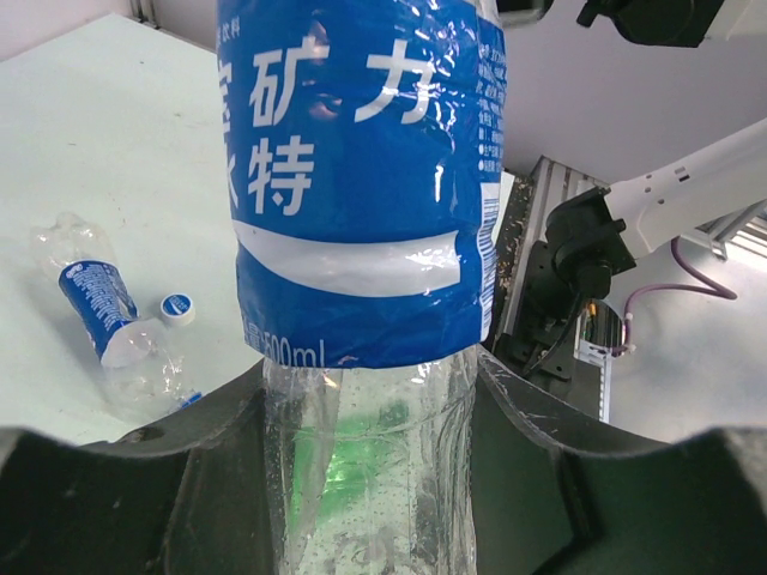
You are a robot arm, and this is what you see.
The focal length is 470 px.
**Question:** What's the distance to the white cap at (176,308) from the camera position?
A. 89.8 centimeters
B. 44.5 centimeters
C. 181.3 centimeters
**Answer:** B

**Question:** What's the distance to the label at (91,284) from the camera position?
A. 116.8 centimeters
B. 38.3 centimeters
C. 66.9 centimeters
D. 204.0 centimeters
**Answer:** B

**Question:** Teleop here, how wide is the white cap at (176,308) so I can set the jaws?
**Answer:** 3.0 centimeters

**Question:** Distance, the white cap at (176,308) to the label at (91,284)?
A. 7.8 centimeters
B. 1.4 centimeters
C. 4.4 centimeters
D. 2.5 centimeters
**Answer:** A

